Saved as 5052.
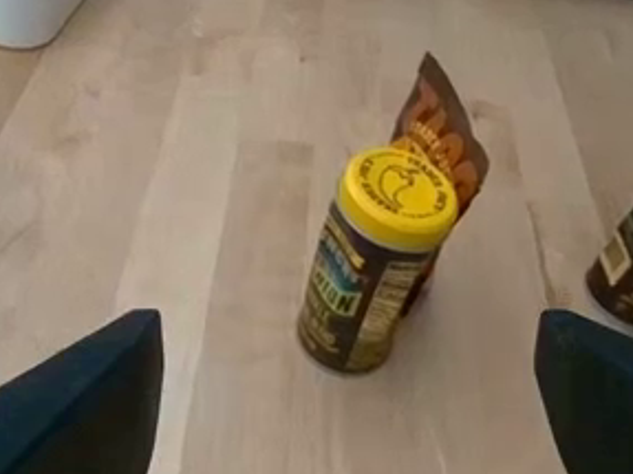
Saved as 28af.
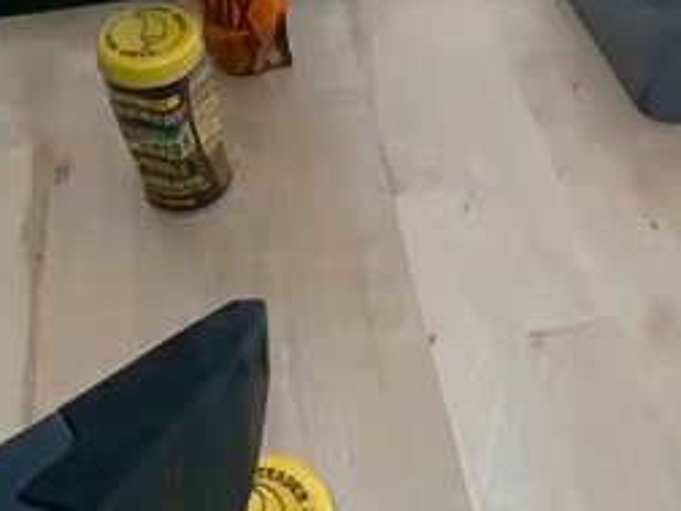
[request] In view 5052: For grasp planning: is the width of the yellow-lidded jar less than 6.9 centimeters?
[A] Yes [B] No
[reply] A
